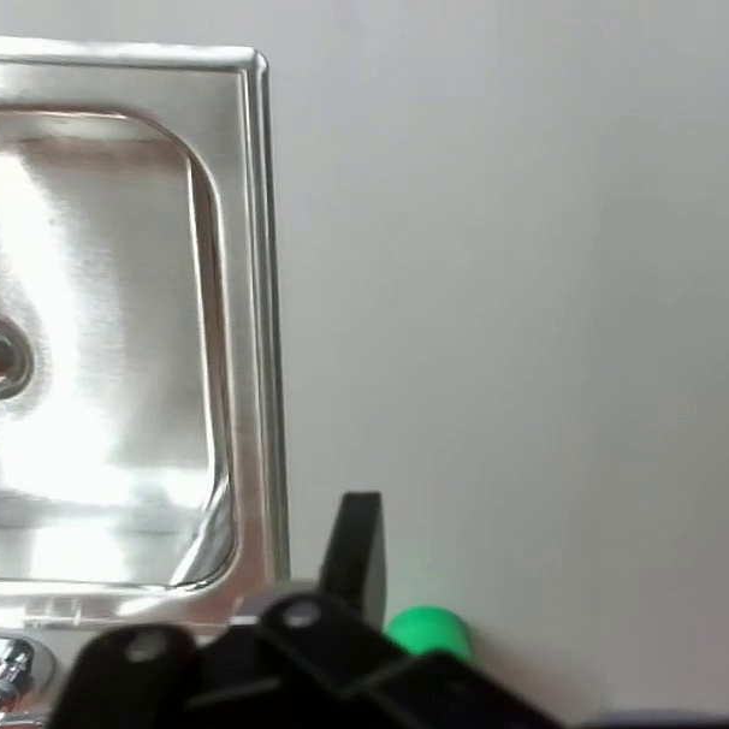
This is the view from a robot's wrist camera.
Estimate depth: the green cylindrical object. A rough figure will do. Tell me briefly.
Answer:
The z-distance from the camera to the green cylindrical object is 57 cm.
